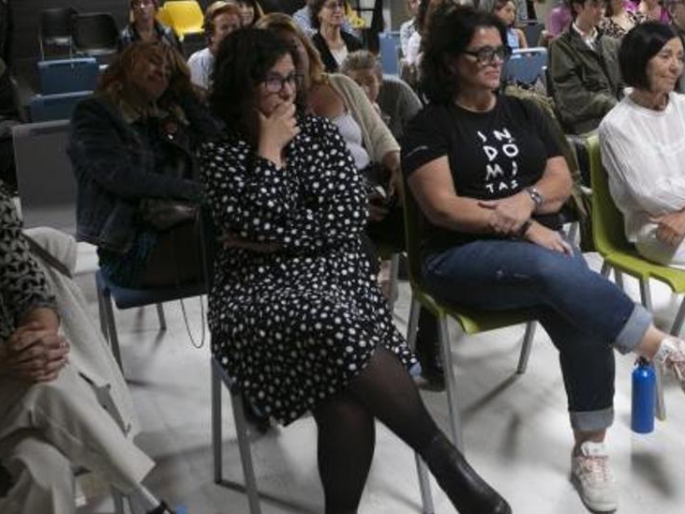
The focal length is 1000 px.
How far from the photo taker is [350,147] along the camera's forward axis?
3.21 m

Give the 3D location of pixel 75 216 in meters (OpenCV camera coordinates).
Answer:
(-0.88, -0.13, 3.37)

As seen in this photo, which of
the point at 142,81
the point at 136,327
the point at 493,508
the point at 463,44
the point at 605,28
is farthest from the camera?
the point at 605,28

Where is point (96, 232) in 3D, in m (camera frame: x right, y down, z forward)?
(-0.68, -0.07, 2.80)

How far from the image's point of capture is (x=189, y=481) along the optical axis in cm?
254

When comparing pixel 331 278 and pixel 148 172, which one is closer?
pixel 331 278

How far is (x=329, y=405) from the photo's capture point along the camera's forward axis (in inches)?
81.0

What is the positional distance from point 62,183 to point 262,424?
116cm

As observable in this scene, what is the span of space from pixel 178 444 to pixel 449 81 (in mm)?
1213

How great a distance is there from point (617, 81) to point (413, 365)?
7.51 ft

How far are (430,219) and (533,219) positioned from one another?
0.28 meters

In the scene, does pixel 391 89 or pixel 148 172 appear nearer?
pixel 148 172

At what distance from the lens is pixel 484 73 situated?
2491mm

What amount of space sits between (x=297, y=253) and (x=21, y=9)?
27.5 ft

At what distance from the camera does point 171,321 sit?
3.71 meters

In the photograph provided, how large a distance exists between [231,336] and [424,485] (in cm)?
58

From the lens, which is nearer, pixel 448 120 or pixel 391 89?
pixel 448 120

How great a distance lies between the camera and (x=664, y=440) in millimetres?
2581

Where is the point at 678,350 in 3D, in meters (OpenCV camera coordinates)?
(0.77, 0.22, 2.25)

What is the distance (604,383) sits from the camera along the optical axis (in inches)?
90.1

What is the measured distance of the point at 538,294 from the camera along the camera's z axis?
7.48 feet

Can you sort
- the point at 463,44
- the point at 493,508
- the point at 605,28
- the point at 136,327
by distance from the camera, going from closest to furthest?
the point at 493,508 < the point at 463,44 < the point at 136,327 < the point at 605,28

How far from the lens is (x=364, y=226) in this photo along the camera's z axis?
106 inches
